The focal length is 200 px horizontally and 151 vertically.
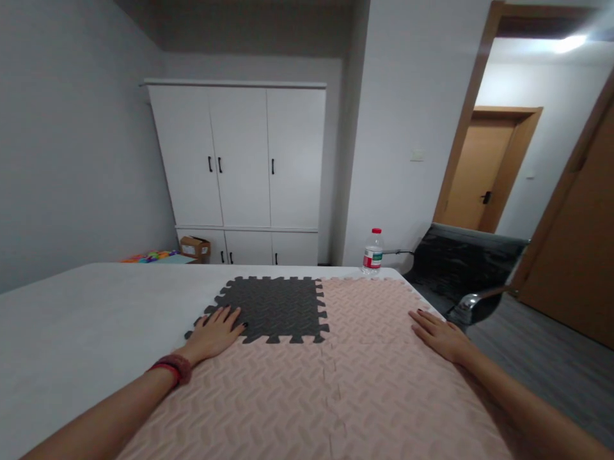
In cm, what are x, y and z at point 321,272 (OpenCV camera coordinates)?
(5.7, 21.4, 75.7)

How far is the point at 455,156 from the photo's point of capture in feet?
4.126

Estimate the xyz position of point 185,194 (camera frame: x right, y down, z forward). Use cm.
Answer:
(-91.5, -35.5, 151.6)

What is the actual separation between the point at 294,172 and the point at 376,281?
106.2 cm

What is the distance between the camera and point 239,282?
68.0cm

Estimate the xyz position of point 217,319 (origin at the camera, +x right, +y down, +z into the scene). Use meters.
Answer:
(-0.205, 0.270, 0.465)

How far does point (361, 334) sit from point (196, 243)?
141.3 cm

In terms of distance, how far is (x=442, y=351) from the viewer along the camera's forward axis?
15.08 inches

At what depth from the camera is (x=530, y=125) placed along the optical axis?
2262 mm

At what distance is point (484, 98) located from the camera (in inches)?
98.77

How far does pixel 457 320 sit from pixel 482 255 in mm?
492

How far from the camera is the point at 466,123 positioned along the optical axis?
1123 millimetres

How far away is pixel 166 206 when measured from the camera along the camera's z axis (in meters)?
1.545

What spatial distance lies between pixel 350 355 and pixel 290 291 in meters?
0.277

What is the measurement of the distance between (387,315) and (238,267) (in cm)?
57.9

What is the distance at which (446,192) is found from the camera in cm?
140.2

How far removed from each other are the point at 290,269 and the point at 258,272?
0.124 meters

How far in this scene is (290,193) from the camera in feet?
4.723
